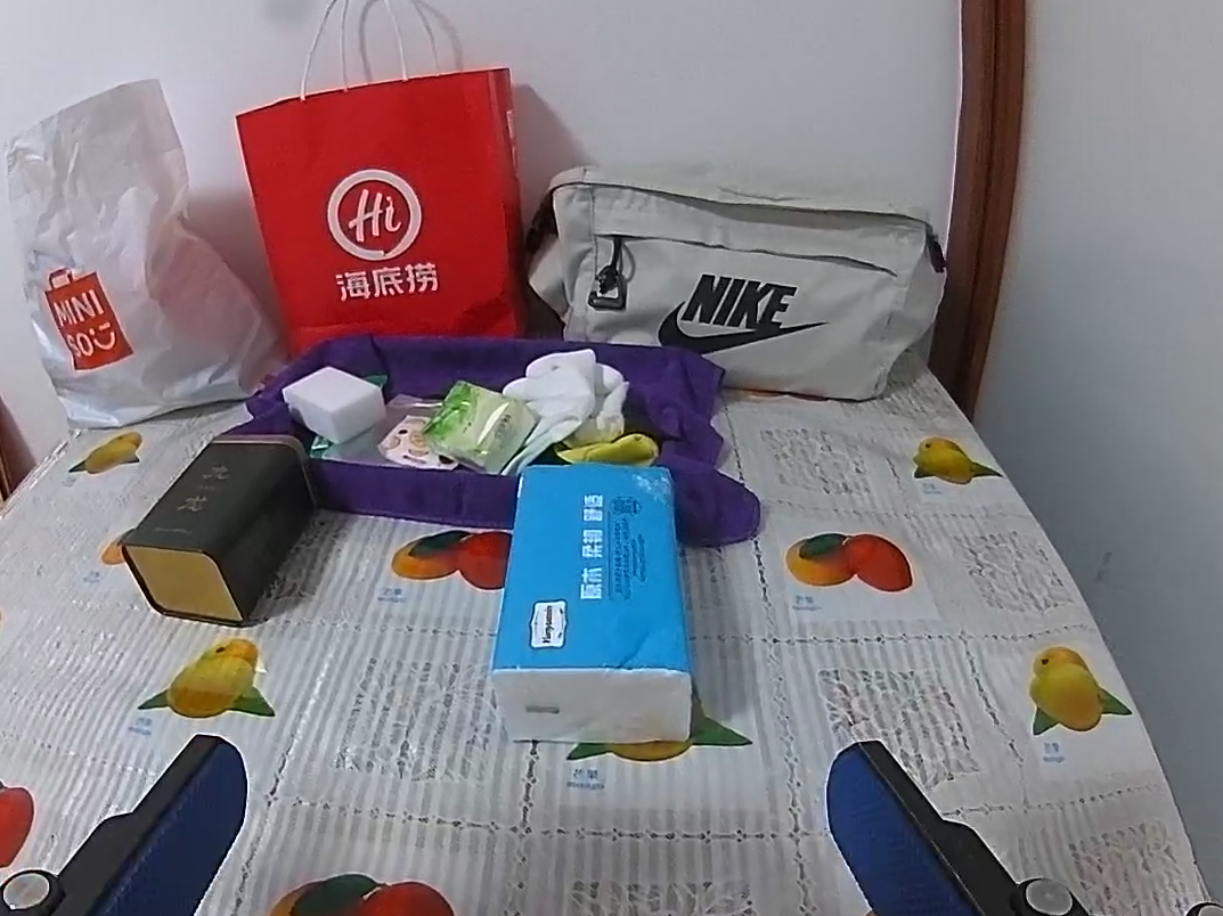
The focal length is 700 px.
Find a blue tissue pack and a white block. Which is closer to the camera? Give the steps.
Blue tissue pack: at (598, 596), depth ≈ 32.3 cm
White block: at (333, 400), depth ≈ 52.2 cm
Depths: 32.3 < 52.2
Closer: blue tissue pack
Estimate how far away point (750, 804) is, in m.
0.293
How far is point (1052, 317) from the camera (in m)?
0.534
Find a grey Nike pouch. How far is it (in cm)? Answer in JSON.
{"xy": [741, 288], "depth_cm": 53.3}
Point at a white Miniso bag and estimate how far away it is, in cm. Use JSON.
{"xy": [114, 260], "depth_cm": 48.8}
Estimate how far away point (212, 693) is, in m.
0.363
